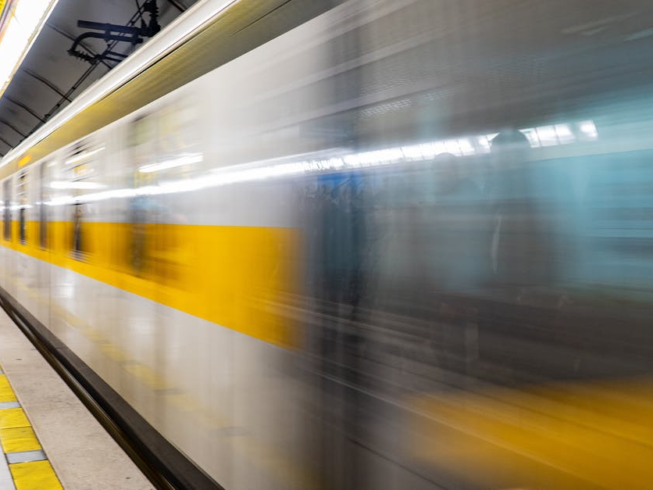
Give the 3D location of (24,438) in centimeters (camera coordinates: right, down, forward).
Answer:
(-199, 128, 410)

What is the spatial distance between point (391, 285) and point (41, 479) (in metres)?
2.76

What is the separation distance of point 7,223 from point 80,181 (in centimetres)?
507

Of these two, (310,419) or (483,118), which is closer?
(483,118)

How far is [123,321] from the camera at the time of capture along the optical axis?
12.9ft

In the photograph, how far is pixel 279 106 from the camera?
225 centimetres

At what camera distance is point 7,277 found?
9751mm

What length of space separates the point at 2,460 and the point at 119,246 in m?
1.45

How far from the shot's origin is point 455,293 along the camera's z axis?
1498 mm

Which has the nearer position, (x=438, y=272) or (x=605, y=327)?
(x=605, y=327)

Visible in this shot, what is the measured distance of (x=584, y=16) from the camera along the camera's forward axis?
1237mm

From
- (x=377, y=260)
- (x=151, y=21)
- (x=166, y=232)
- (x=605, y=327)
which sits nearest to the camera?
(x=605, y=327)

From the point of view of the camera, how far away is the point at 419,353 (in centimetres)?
159

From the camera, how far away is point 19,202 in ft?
26.3

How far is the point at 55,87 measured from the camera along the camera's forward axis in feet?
47.1

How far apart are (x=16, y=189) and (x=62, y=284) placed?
10.9 feet

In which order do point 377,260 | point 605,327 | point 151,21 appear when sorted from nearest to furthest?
point 605,327, point 377,260, point 151,21

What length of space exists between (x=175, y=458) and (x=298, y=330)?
1794 millimetres

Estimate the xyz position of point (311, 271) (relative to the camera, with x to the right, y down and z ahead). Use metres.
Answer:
(-0.05, 0.08, 2.04)

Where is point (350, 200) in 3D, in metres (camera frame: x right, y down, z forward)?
(0.07, -0.13, 1.86)

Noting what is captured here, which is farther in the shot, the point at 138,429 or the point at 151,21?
the point at 151,21

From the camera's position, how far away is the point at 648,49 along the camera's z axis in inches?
44.9

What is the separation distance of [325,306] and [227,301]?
0.71 m
